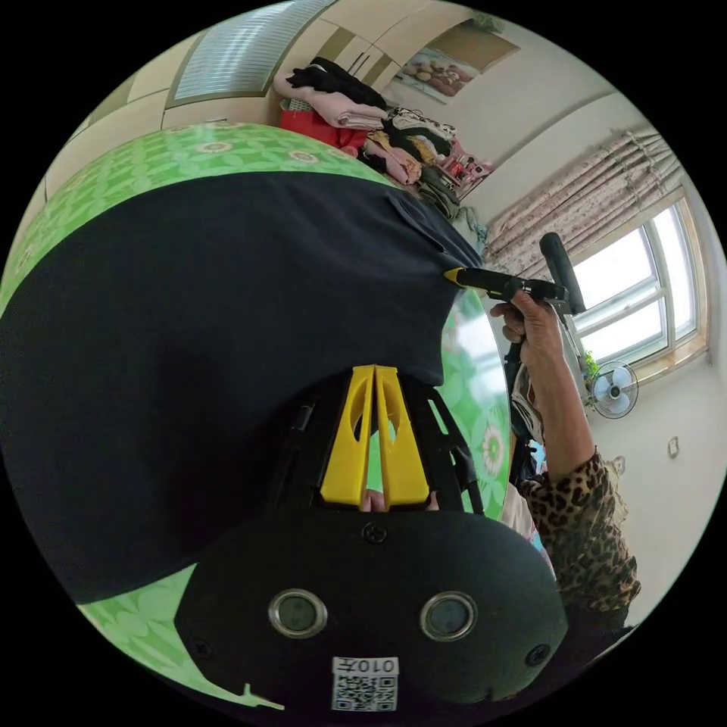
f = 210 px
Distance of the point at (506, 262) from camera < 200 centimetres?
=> yes
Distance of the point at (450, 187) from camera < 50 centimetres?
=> no
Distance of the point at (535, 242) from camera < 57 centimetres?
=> no
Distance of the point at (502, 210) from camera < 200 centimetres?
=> yes
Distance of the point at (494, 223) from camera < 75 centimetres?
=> no
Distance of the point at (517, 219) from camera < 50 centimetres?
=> no
